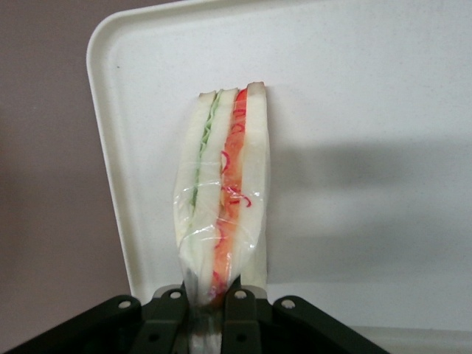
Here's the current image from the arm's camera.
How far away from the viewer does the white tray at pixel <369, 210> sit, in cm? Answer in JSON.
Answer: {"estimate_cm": 20.4}
